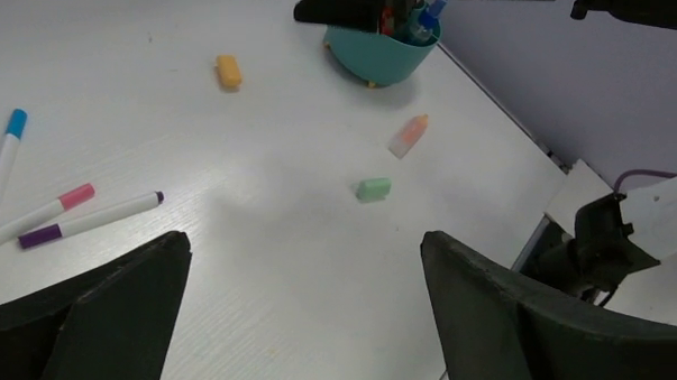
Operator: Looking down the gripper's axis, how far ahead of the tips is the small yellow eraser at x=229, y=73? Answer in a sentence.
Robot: The along-axis distance from the fingertips to the small yellow eraser at x=229, y=73 works out to 35.8 cm.
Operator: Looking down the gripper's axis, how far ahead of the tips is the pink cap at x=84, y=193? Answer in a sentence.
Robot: The along-axis distance from the fingertips to the pink cap at x=84, y=193 works out to 16.4 cm.
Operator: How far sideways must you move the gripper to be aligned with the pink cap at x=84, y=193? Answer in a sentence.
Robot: With respect to the gripper tips, the lateral displacement of the pink cap at x=84, y=193 is 20.5 cm to the left.
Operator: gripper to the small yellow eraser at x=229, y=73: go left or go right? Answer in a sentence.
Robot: For alignment with the small yellow eraser at x=229, y=73, the direction of travel is left.
